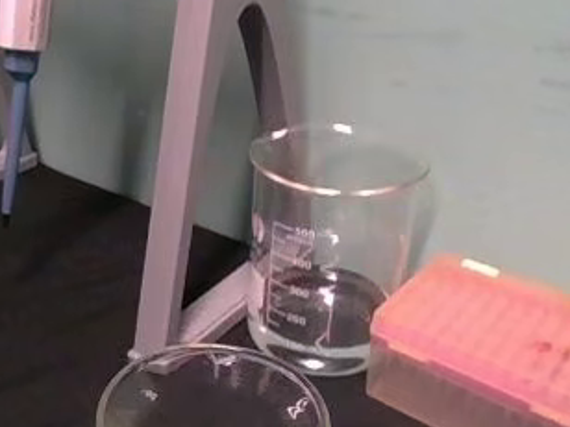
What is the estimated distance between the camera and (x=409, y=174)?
40.3cm

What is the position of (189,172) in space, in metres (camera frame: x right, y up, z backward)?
(-0.048, 0.020, -0.363)

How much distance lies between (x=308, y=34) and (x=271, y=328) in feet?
0.590

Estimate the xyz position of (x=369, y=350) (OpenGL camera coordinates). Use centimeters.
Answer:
(4.5, -7.5, -40.9)

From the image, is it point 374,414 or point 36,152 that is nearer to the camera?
point 374,414

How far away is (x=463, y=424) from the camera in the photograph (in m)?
0.374

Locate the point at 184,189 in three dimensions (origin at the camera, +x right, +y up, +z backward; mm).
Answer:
(-51, 12, -365)

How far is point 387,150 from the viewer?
0.426 metres

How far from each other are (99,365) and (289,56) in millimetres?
206

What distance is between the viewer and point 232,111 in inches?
19.86

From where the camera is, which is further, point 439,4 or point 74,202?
point 74,202

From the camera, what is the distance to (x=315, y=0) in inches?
17.33

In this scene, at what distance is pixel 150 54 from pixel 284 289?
23.1 centimetres

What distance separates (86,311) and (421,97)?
240 mm

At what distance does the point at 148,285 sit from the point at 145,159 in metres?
0.205

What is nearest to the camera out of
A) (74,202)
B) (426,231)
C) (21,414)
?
(21,414)

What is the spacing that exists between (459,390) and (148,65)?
318 mm

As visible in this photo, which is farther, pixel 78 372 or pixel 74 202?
pixel 74 202

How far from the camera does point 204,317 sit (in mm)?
431

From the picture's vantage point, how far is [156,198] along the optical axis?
0.373 metres

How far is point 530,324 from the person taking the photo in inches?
15.06

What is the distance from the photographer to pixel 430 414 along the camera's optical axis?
38.4 centimetres

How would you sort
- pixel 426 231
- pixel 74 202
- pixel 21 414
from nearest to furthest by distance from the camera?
pixel 21 414 → pixel 426 231 → pixel 74 202
